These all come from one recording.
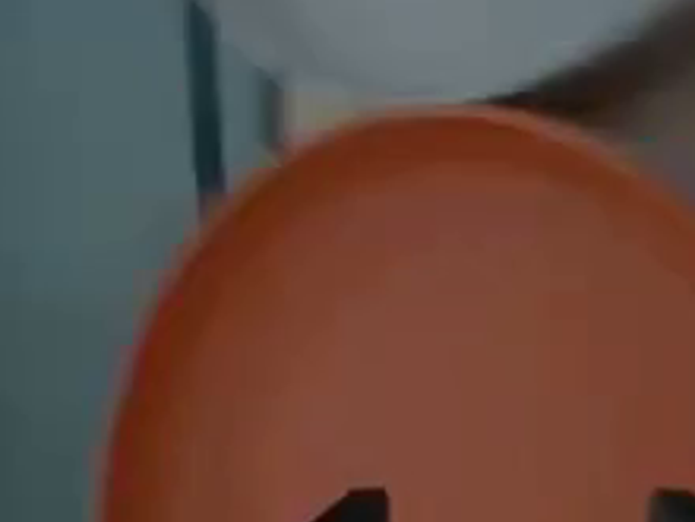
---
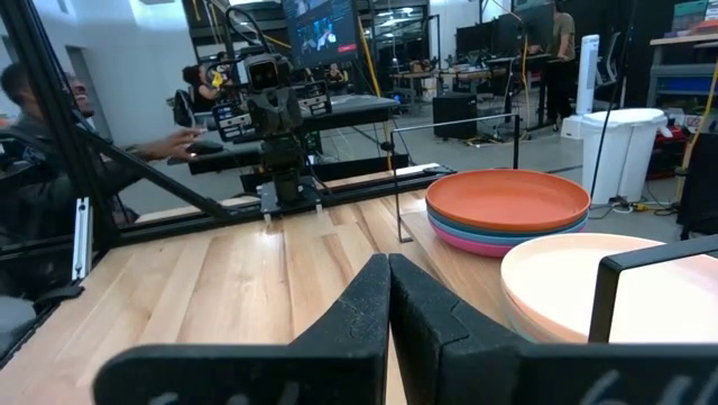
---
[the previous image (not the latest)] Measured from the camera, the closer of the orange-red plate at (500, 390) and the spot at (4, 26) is the orange-red plate at (500, 390).
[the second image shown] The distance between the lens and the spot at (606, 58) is 375 centimetres.
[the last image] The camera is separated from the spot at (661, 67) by 347 centimetres.
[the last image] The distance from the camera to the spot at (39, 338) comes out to 46 centimetres.
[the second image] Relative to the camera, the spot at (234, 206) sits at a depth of 79 centimetres.
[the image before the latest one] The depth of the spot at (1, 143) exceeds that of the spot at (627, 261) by 176 centimetres.
